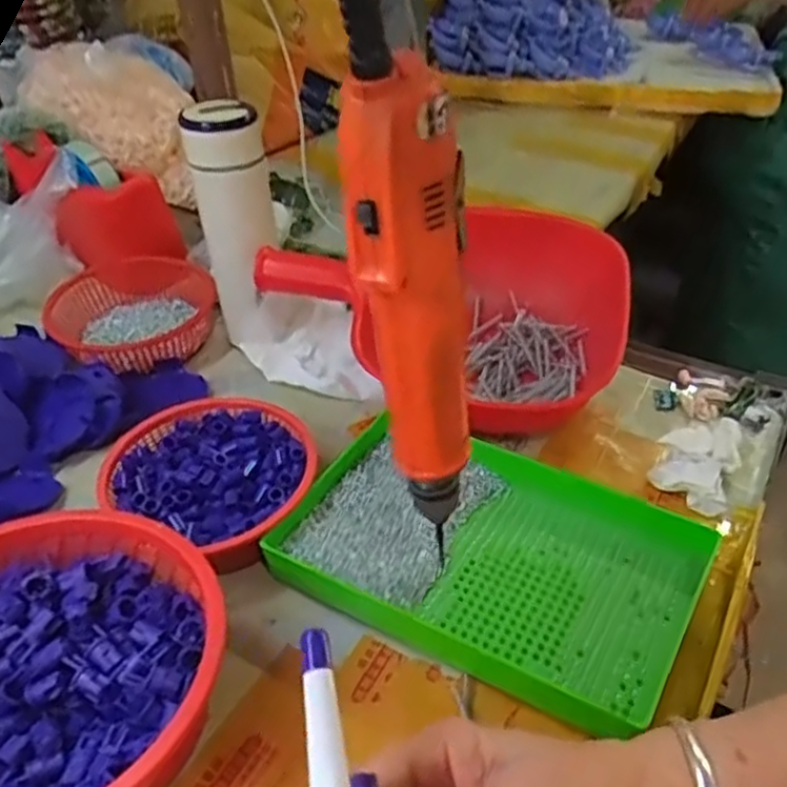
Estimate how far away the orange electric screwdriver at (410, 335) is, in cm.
28.0
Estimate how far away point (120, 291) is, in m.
0.634
